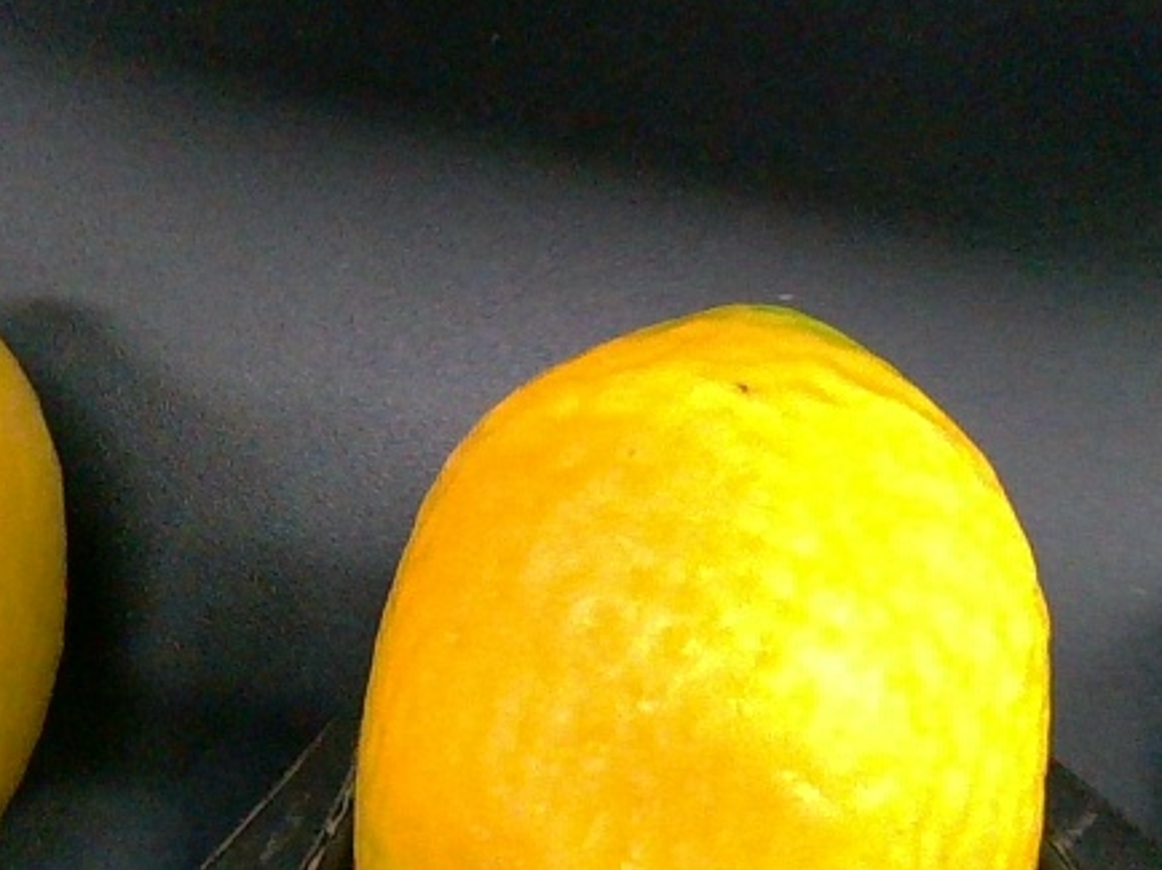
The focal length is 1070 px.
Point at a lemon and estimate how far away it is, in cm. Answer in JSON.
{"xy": [708, 729], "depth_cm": 6.2}
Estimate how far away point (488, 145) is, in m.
0.13
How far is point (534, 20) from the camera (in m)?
0.13
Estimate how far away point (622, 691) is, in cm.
6.3
